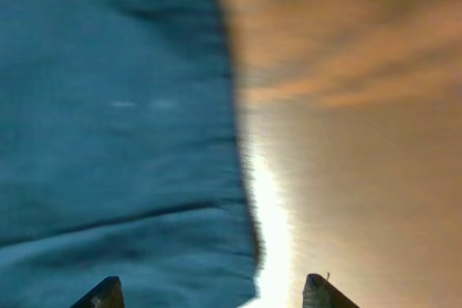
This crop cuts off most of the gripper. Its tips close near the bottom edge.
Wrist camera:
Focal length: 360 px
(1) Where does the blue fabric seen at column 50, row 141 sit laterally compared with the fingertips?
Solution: It's 102 mm left.
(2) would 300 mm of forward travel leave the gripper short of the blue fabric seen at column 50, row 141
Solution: no
